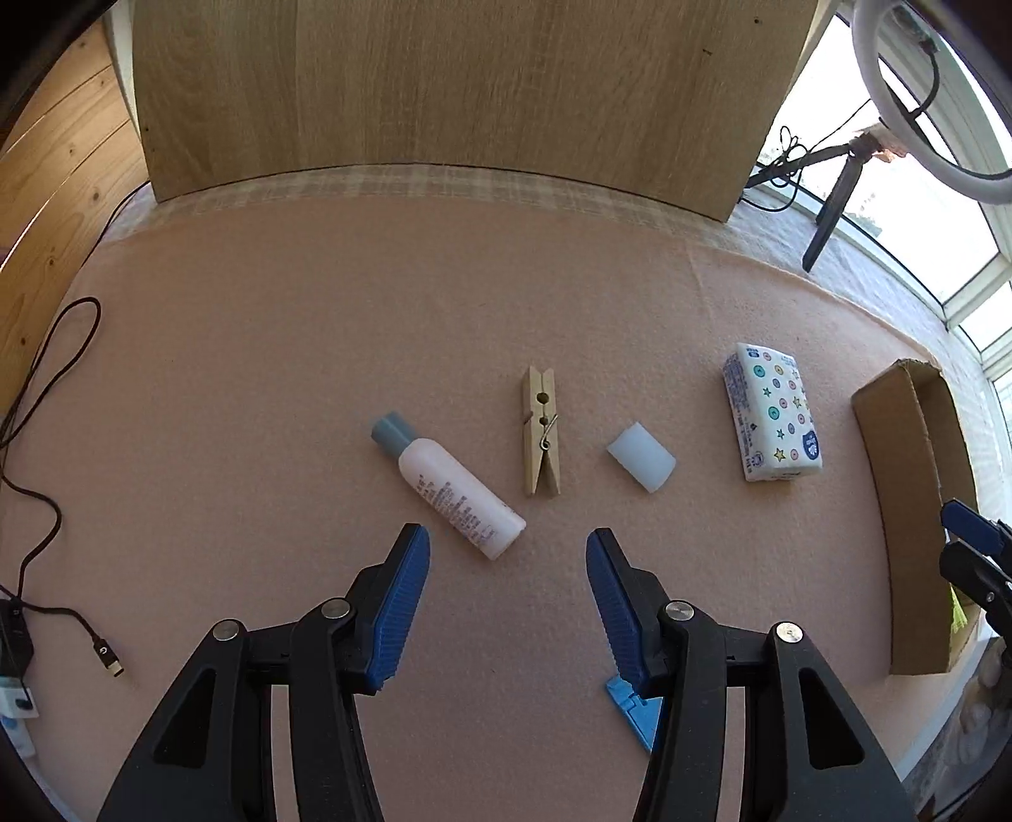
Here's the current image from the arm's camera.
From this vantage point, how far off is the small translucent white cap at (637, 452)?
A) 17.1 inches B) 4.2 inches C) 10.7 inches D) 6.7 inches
D) 6.7 inches
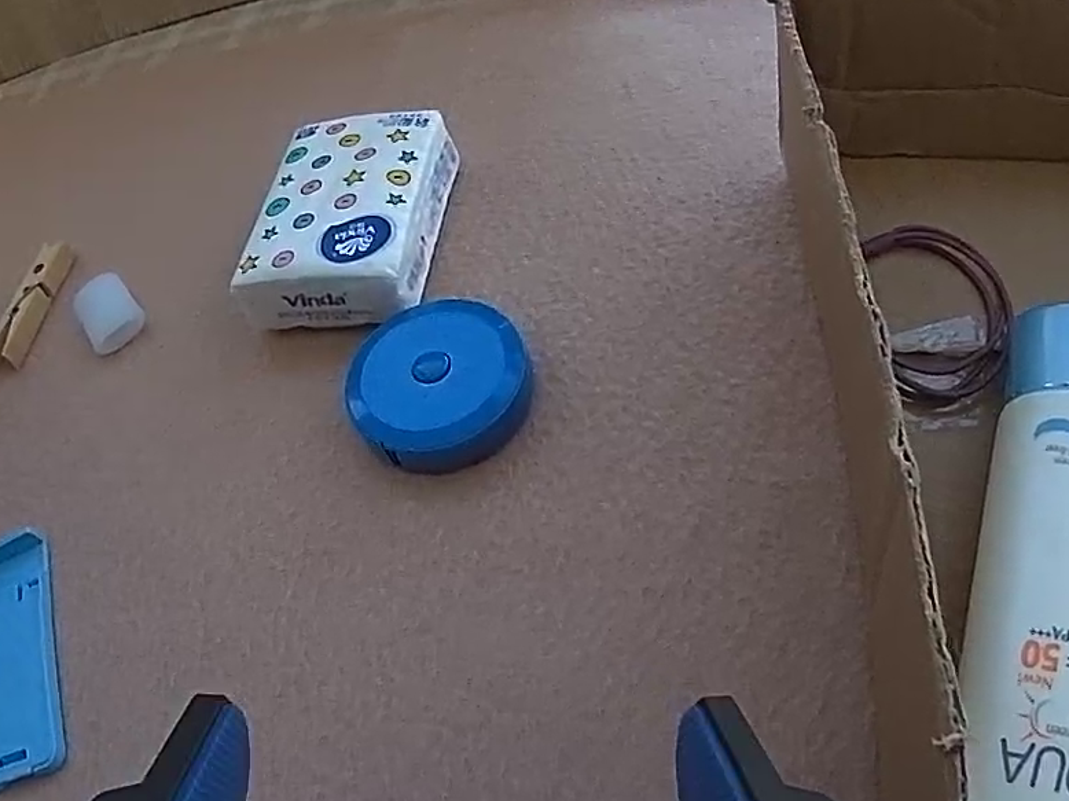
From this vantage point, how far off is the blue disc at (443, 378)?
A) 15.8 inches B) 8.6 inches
B) 8.6 inches
